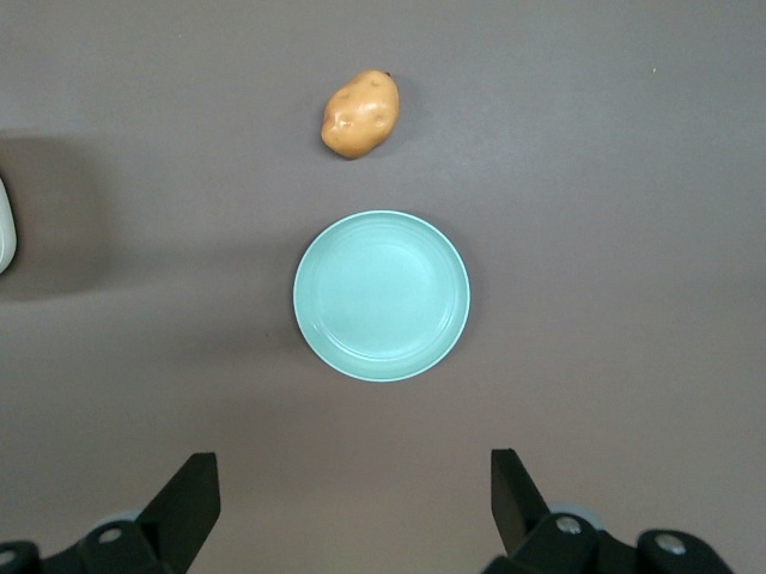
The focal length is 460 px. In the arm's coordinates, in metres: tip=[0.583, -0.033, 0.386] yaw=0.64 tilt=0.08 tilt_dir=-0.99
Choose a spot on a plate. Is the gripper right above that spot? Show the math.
Plate: at (383, 297)
Going straight down, the gripper lands at: (382, 265)
Gap right in the picture: about 0.000 m
Gap up in the picture: about -0.036 m
Picture right, in the arm's axes = (cos(yaw), sin(yaw)) = (cos(0.64), sin(0.64)) = (0.802, 0.597)
Picture up, in the arm's axes = (-sin(yaw), cos(yaw)) = (-0.597, 0.802)
Move = gap right * picture right + gap up * picture up = 0.000 * (0.802, 0.597) + (-0.036) * (-0.597, 0.802) = (0.021, -0.029) m
Target = tip + move = (0.583, -0.033) + (0.021, -0.029) = (0.604, -0.062) m
Distance to move = sqrt(0.021^2 + (-0.029)^2) = 0.036 m
Lined up (within 0.02 m)? 0.036 >= 0.02, so no
